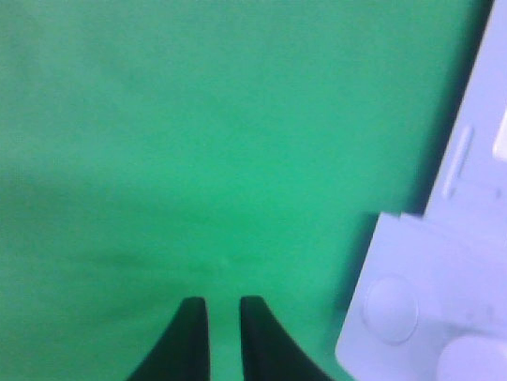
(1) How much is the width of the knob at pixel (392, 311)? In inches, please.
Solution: 1.2
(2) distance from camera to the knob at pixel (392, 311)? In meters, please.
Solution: 0.252
